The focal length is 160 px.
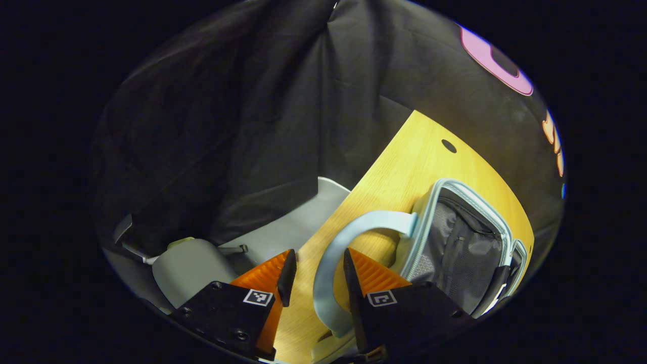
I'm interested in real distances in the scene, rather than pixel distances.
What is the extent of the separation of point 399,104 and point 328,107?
289mm

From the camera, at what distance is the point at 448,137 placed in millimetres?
379

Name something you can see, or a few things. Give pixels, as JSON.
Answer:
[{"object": "grey chair", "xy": [197, 265]}, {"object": "handle", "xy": [349, 227]}]

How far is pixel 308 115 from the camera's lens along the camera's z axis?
0.554 meters

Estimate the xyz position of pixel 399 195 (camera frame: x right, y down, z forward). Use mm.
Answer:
(120, 19, 234)

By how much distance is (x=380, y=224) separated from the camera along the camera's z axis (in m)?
0.173

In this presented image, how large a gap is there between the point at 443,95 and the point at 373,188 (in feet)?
1.545

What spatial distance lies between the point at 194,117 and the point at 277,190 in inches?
19.98

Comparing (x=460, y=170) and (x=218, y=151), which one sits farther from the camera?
(x=218, y=151)

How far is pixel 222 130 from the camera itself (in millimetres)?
359

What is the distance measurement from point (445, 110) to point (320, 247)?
0.587m

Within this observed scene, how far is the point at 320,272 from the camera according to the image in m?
0.140

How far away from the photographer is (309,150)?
695mm

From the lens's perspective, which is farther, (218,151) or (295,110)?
(295,110)

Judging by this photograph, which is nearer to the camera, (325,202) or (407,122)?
(407,122)

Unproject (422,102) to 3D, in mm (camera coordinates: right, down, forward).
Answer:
(345, -323, 412)

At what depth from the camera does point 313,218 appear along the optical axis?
85.0cm

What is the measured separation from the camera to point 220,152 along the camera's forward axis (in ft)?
1.314
